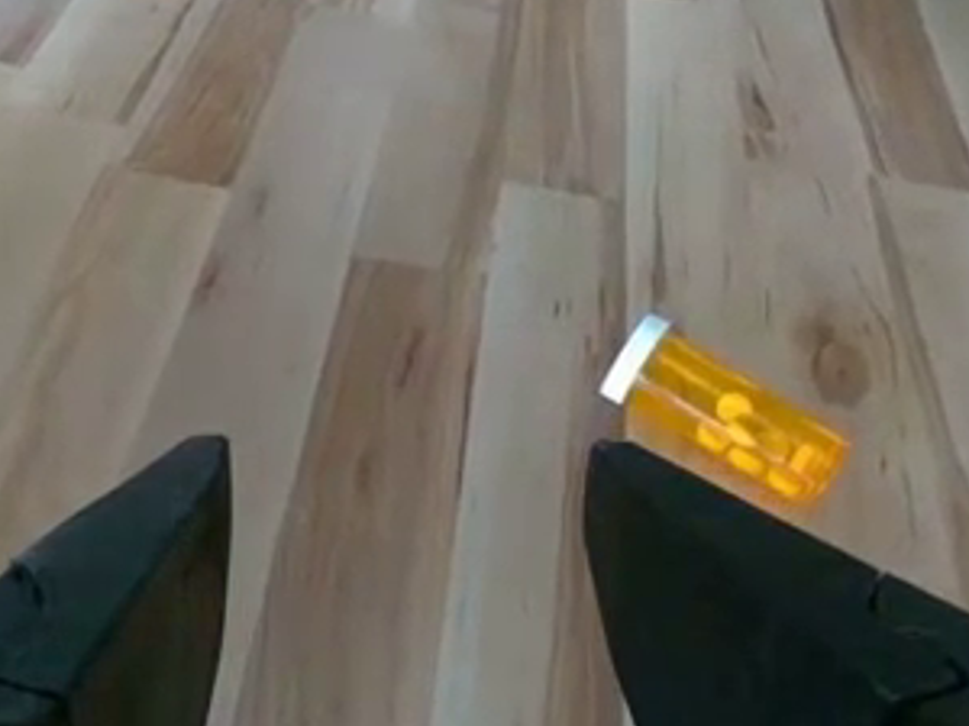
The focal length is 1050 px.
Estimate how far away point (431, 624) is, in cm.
25.7
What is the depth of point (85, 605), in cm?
6.9
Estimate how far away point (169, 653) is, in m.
0.079
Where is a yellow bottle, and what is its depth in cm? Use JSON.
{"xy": [708, 417], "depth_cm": 29.2}
